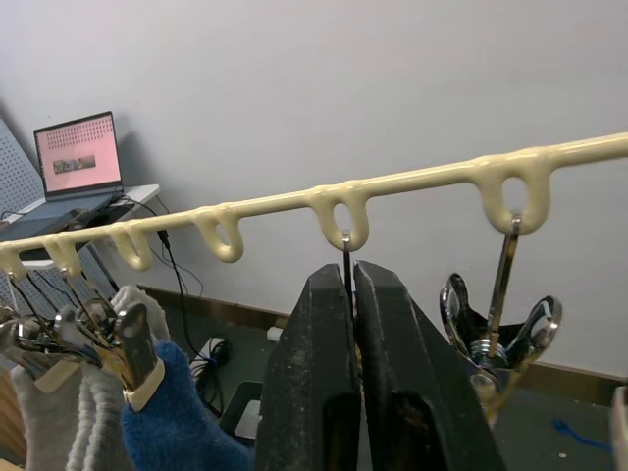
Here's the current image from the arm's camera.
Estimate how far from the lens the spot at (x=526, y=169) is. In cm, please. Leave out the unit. 9.5
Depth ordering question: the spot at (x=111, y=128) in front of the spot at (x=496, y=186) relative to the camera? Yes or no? no
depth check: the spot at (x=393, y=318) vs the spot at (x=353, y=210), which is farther spot at (x=353, y=210)
